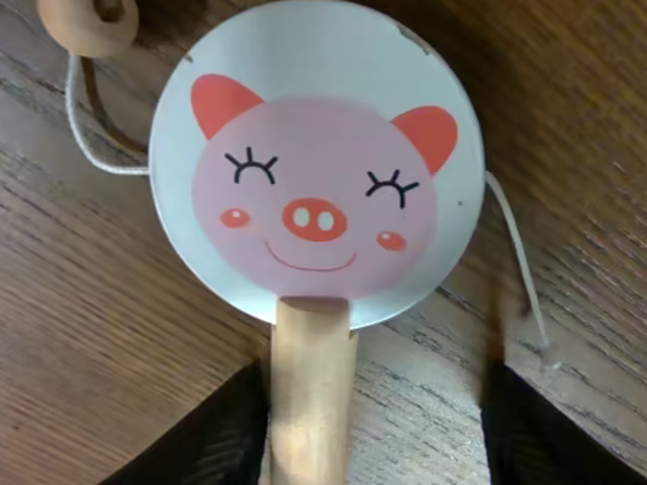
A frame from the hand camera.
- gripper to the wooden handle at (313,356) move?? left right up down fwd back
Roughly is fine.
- Left 1 cm, up 2 cm and back 1 cm.
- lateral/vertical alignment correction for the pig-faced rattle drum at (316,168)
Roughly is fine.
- Left 1 cm and up 5 cm.
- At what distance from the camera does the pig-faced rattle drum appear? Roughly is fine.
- About 7 cm.
